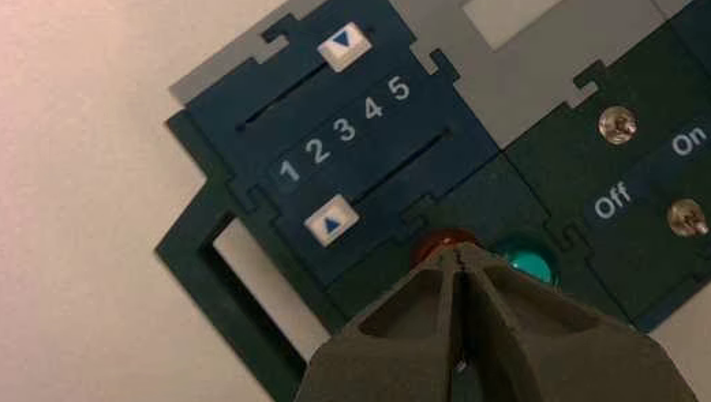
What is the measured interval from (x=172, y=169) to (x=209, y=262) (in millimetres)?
105

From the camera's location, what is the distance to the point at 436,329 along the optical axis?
0.302 feet

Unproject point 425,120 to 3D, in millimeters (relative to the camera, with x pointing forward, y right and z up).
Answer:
(261, 31, 36)

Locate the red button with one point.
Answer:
(448, 241)

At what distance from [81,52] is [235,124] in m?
0.148

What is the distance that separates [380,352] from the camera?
0.278 ft

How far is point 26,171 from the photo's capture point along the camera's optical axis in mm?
357

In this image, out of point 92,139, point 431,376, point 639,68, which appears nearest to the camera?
point 431,376

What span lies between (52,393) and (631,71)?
0.357 meters

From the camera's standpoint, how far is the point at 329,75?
261 millimetres

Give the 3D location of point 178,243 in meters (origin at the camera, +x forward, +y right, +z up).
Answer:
(0.267, -0.076, -0.018)

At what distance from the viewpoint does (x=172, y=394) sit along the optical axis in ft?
1.178

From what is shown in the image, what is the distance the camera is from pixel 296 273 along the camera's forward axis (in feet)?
0.871

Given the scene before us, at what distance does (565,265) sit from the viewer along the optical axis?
262 mm

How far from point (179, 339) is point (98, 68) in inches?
6.44

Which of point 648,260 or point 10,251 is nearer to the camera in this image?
point 648,260

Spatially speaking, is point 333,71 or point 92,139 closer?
point 333,71

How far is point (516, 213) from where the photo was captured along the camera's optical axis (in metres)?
0.262
